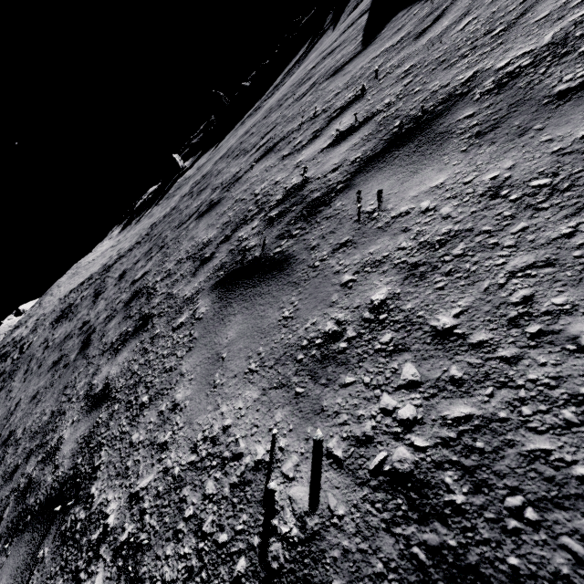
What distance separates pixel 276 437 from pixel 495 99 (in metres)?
2.22

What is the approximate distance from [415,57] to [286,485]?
13.8ft

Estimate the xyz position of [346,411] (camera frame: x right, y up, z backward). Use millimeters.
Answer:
(210, -461, -1130)

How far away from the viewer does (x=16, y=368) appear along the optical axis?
13867 mm

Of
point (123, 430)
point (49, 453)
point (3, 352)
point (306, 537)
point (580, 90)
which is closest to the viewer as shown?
point (306, 537)

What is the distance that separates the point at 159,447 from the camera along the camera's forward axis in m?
1.90

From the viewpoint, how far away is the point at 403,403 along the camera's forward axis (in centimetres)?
100

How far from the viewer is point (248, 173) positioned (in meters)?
5.65

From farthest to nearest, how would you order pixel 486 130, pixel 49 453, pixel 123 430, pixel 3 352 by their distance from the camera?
pixel 3 352 → pixel 49 453 → pixel 123 430 → pixel 486 130

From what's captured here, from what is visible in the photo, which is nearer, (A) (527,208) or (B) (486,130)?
(A) (527,208)

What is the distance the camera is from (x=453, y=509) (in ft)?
2.46

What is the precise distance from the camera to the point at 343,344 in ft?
4.41

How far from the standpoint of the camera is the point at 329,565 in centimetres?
86

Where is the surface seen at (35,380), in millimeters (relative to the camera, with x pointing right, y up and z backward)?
(-7725, -2676, -8781)

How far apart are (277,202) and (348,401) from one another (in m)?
2.63

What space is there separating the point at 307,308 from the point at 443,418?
0.94 metres

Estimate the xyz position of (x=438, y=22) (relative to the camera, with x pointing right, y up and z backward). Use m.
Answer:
(1.76, 3.24, -3.51)

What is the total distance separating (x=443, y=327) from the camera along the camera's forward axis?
41.9 inches

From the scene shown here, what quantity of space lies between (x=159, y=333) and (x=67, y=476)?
149cm

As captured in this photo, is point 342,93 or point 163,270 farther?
point 163,270

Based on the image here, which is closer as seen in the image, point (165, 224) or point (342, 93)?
point (342, 93)

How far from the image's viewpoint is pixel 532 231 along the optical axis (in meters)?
1.06

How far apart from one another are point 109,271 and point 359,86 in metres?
15.4
